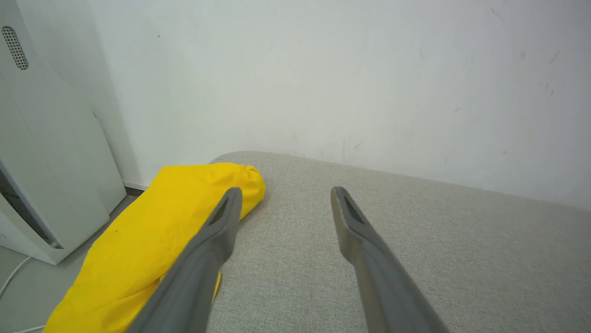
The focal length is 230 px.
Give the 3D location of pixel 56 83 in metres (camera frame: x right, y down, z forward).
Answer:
(-0.610, -0.198, 0.557)

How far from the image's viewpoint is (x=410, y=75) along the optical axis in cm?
50.5

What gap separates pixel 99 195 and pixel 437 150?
1040 millimetres

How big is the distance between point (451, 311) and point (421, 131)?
1.459 feet

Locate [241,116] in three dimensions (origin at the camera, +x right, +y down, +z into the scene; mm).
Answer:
(-146, -125, 648)

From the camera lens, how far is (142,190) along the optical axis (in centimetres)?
89.8

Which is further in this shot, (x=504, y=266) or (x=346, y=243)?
(x=504, y=266)

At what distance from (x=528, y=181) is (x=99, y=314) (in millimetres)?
882

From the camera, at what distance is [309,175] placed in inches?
16.55

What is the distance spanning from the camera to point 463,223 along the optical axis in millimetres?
324

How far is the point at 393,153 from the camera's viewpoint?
0.607 m

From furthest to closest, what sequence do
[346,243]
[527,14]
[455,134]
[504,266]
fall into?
1. [455,134]
2. [527,14]
3. [504,266]
4. [346,243]

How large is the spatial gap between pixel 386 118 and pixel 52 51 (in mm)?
1009

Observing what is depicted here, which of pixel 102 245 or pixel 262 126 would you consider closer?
pixel 102 245

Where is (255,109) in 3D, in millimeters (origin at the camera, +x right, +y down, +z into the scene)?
(-103, -141, 628)

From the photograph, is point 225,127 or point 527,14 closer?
point 527,14

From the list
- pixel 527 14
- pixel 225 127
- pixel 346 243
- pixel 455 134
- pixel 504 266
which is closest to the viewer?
pixel 346 243

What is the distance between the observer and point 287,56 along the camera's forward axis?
0.542 meters

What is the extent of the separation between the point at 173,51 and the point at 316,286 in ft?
2.118

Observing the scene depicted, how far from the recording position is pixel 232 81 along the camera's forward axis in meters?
0.600

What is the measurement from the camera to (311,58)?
532 mm

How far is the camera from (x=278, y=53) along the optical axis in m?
0.542

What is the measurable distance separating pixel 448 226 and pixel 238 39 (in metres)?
0.570
